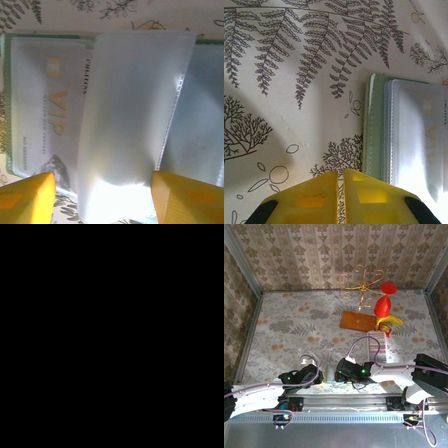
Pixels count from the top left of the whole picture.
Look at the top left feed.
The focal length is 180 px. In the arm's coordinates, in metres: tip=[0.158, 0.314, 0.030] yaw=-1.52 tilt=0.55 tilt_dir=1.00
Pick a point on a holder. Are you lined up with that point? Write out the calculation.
Holder: at (212, 102)
Where the gripper would land: (104, 180)
Gap right in the picture ≈ 0.048 m
Gap up in the picture ≈ 0.040 m
Picture right, in the arm's axes = (cos(yaw), sin(yaw)) = (cos(-1.52), sin(-1.52)) = (0.051, -0.999)
Picture up, in the arm's axes = (-sin(yaw), cos(yaw)) = (0.999, 0.051)
Move = gap right * picture right + gap up * picture up = 0.048 * (0.051, -0.999) + 0.040 * (0.999, 0.051) = (0.042, -0.046) m
New position = tip + move = (0.158, 0.314) + (0.042, -0.046) = (0.200, 0.268) m
Distance to move = sqrt(0.042^2 + (-0.046)^2) = 0.062 m
Lined up (within 0.02 m)? 0.062 >= 0.02, so no
